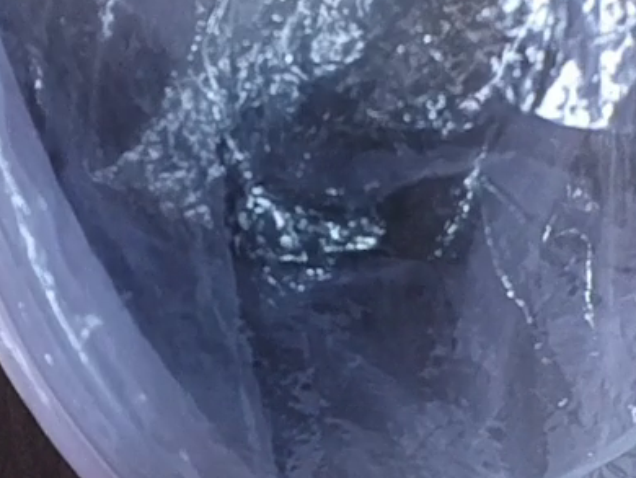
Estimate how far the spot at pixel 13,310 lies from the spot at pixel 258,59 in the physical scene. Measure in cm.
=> 5.8 cm.
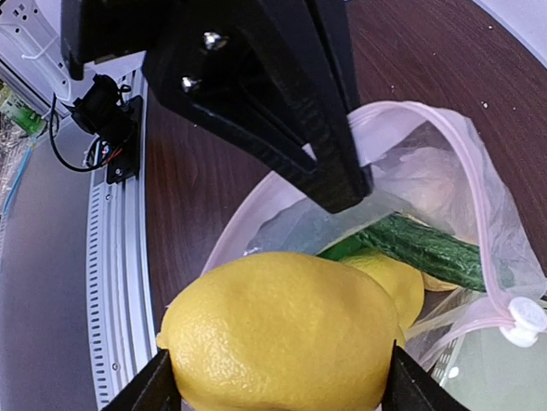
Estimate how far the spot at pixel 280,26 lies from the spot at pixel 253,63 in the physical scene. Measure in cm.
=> 4.0 cm.
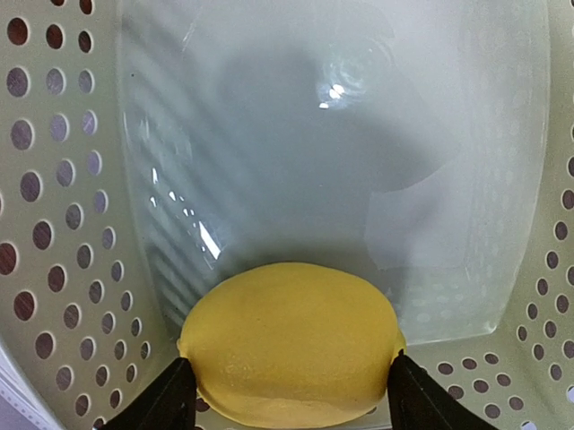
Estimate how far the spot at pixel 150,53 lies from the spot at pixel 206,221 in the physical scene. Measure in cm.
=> 7.2 cm.
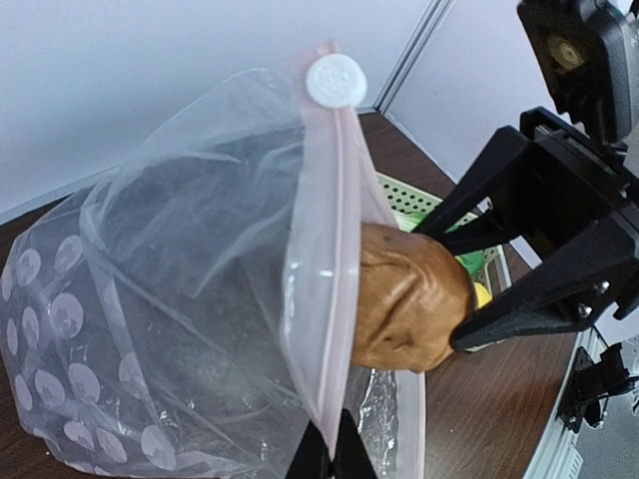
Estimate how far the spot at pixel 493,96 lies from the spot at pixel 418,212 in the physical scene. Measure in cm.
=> 35.7 cm.
